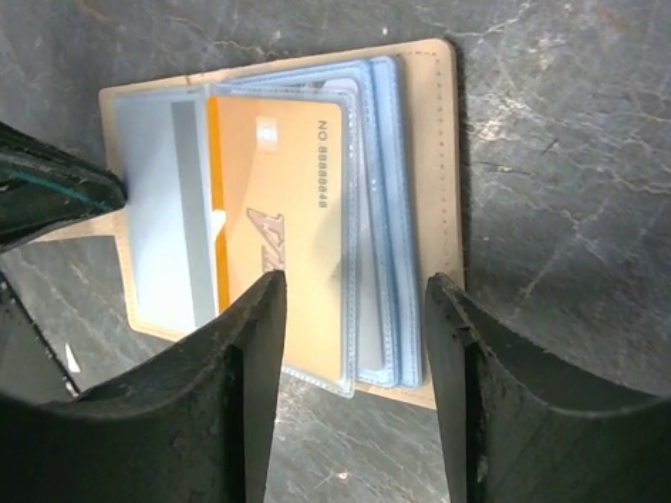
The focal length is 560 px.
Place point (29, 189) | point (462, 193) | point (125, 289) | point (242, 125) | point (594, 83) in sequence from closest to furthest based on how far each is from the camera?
1. point (594, 83)
2. point (462, 193)
3. point (242, 125)
4. point (29, 189)
5. point (125, 289)

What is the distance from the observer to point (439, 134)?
0.473 ft

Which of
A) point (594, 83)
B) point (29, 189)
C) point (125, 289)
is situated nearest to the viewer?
point (594, 83)

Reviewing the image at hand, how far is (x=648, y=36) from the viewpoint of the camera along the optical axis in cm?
11.2

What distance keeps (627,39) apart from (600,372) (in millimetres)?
79

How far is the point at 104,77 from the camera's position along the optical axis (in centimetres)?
23.1

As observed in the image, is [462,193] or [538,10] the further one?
[462,193]

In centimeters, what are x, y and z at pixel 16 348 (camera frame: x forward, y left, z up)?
(34.0, 18.9, -5.7)

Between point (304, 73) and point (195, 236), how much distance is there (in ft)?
0.260

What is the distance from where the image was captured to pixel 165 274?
8.83 inches

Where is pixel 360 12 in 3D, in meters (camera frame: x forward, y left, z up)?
(0.152, -0.007, 0.067)

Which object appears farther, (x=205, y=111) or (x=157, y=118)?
(x=157, y=118)

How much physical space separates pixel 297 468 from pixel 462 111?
0.146 meters

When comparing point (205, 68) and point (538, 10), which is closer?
point (538, 10)

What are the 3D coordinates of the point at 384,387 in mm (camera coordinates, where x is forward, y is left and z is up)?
(171, -15, -41)

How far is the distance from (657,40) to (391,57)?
6.2 centimetres

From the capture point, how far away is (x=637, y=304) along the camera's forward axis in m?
0.127

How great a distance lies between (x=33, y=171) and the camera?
0.204 m

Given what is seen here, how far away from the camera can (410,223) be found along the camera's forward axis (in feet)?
0.497

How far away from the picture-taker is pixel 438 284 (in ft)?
0.435

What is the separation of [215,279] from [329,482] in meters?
0.084

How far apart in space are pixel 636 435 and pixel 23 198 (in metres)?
0.219

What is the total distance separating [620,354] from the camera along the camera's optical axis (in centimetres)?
13.2
